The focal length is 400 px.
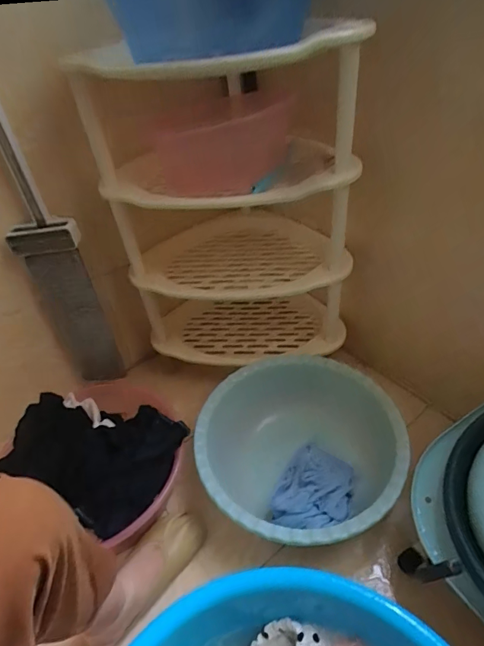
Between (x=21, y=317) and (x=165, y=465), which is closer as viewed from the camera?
(x=165, y=465)

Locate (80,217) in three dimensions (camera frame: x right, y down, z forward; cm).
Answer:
(-32.7, -21.4, 81.6)

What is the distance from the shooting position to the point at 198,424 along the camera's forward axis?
0.77m

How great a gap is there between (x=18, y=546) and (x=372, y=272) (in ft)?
2.69

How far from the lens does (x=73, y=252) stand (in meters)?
0.74

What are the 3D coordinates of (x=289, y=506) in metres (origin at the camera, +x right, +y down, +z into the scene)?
(0.081, 0.311, 0.683)

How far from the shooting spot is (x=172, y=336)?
41.26 inches

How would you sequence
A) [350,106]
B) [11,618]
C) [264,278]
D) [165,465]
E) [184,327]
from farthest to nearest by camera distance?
[184,327]
[264,278]
[165,465]
[350,106]
[11,618]

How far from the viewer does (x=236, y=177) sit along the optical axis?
911 mm

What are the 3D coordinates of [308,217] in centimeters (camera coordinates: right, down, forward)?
(16.2, -25.6, 97.7)

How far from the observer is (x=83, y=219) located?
2.679 ft

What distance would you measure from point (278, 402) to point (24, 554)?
616 millimetres

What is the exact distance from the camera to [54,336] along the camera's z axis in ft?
2.91

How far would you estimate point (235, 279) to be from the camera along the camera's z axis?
2.858 feet

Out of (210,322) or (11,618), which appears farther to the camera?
(210,322)

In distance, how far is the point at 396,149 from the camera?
696 millimetres

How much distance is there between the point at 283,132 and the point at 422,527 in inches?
27.93

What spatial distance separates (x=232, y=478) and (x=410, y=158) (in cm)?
66.5

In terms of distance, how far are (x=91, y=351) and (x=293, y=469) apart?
1.699 ft

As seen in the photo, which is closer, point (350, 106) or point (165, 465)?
point (350, 106)

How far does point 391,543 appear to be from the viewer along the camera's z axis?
70.8cm

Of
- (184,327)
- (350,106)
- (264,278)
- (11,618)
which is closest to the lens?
(11,618)

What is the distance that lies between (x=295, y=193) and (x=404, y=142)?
0.21 m
